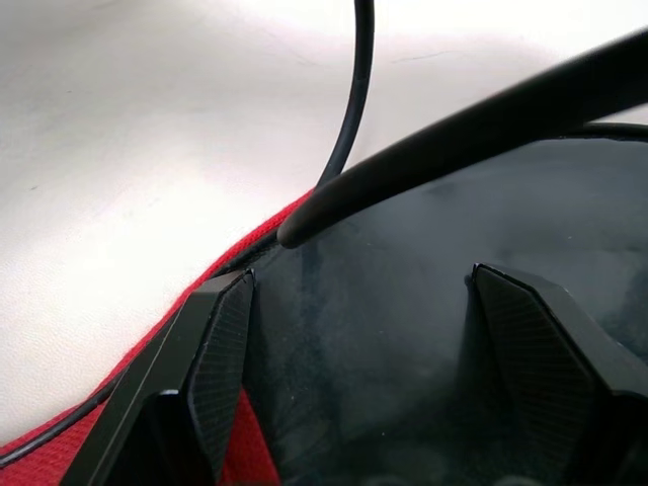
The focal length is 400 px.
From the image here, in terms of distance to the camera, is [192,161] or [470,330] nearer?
[470,330]

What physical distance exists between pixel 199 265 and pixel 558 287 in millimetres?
88

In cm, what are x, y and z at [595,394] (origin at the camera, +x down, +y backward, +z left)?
(2.2, -5.8, -4.1)

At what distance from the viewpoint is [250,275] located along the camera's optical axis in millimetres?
95

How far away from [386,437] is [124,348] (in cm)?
6.7

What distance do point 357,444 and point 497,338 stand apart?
3.9cm

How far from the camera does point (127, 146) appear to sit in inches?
5.46

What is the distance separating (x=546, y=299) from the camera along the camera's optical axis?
72 mm

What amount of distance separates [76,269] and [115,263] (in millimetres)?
11

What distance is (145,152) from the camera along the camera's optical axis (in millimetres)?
136

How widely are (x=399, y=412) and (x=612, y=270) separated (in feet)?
0.221

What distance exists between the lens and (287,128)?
136 mm

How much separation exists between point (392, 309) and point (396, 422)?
26 millimetres

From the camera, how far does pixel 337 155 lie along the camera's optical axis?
0.125 meters

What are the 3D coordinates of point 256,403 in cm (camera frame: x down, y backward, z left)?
(3.7, -9.1, 1.4)

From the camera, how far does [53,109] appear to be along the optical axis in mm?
152

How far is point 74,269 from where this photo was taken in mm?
112

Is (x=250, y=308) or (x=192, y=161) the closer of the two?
(x=250, y=308)

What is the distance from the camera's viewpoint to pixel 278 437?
0.284 feet

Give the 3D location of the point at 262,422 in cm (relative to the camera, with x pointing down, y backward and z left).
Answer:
(4.0, -8.8, 1.2)
